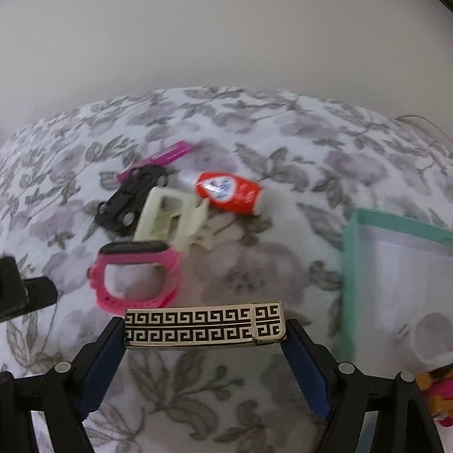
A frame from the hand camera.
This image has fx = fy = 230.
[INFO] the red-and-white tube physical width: 2.8 centimetres
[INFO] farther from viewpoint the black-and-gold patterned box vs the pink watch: The pink watch
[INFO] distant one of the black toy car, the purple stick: The purple stick
